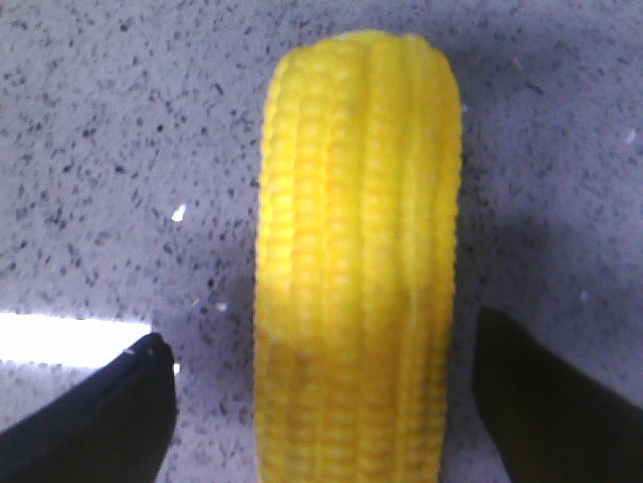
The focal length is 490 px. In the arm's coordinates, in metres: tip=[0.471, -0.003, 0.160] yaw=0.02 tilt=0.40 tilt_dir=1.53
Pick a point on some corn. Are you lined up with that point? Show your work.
Corn: at (360, 146)
Spot straight below the gripper: (331, 365)
Offset right in the image ~ 0.007 m
Offset up in the image ~ 0.050 m
Image right, in the arm's axes = (cos(yaw), sin(yaw)) = (cos(0.02), sin(0.02)) = (1.000, 0.020)
Image up, in the arm's axes = (-sin(yaw), cos(yaw)) = (-0.020, 1.000)
Move = offset right * image right + offset up * image up = 0.007 * (1.000, 0.020) + 0.050 * (-0.020, 1.000) = (0.006, 0.050) m
New position = tip + move = (0.471, -0.003) + (0.006, 0.050) = (0.477, 0.047) m
Distance to move = sqrt(0.006**2 + 0.050**2) = 0.050 m
Lined up (within 0.02 m)? 0.050 >= 0.02, so no
